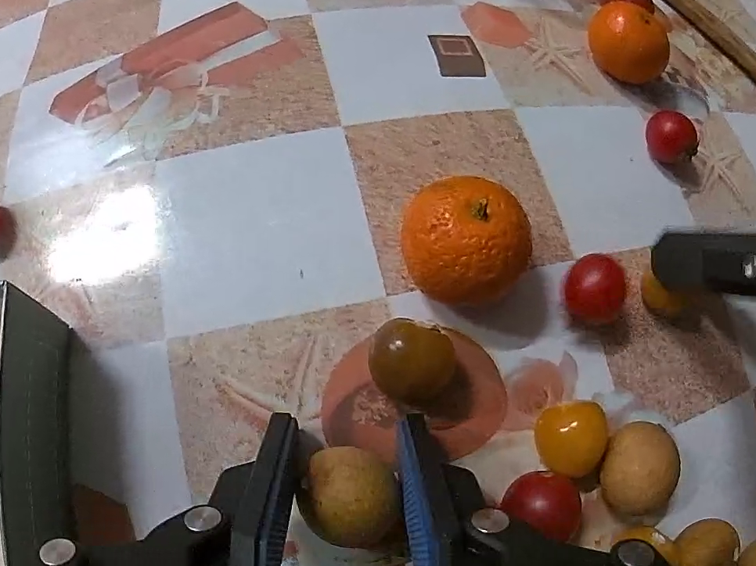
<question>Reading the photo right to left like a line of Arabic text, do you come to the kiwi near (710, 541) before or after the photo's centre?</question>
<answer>before</answer>
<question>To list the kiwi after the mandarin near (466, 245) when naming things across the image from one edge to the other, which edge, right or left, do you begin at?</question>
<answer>left</answer>
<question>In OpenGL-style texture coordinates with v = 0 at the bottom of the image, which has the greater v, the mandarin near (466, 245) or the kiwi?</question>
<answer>the mandarin</answer>
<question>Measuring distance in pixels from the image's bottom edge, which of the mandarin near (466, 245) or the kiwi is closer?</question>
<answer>the kiwi</answer>
